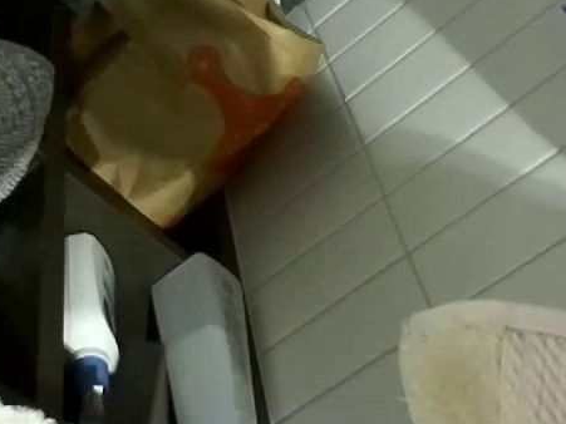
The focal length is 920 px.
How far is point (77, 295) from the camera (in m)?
0.660
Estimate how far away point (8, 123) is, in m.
0.568
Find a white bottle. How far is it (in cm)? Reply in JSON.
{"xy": [197, 295], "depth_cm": 72.9}
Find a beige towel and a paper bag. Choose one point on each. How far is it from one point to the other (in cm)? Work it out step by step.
Beige towel: at (531, 380), depth ~ 25.2 cm
Paper bag: at (191, 57), depth ~ 74.1 cm
Gap across the image ~ 24.3 cm
Depth gap = 74.1 - 25.2 = 48.9 cm
Total distance = sqrt(gap across the image**2 + depth gap**2) = sqrt(24.3**2 + 48.9**2) = 54.6 cm
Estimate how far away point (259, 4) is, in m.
0.791
